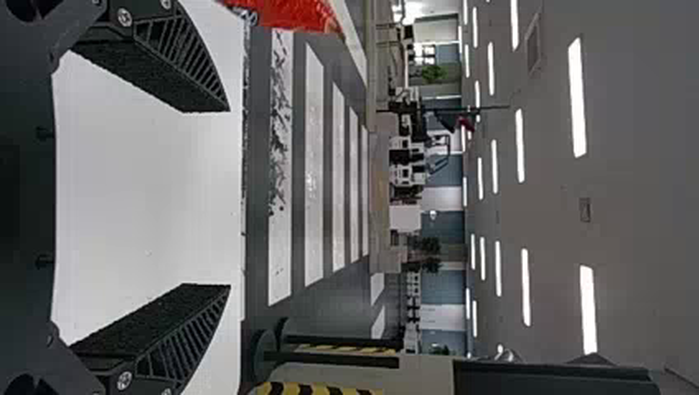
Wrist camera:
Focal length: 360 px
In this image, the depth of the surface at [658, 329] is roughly 255 cm.
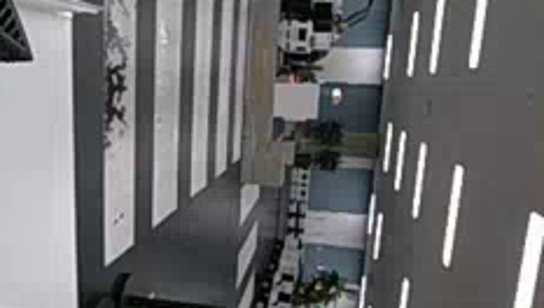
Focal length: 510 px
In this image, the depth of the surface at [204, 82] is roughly 432 cm.
